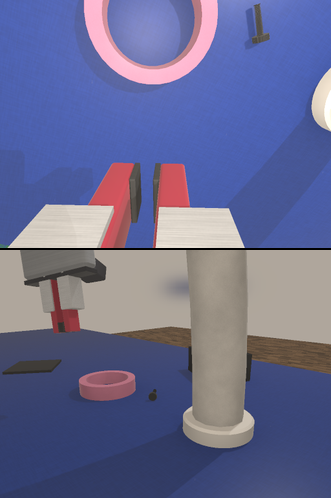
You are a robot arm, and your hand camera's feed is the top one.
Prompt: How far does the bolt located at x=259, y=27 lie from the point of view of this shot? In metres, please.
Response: Roughly 0.175 metres from the viewpoint.

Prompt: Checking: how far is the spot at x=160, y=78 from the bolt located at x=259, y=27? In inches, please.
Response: ~3.9 inches

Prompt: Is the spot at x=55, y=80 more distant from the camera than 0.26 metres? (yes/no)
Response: No

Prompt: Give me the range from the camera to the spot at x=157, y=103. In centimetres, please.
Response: Depth: 20.2 centimetres.

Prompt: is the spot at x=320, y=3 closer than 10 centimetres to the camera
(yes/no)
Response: No

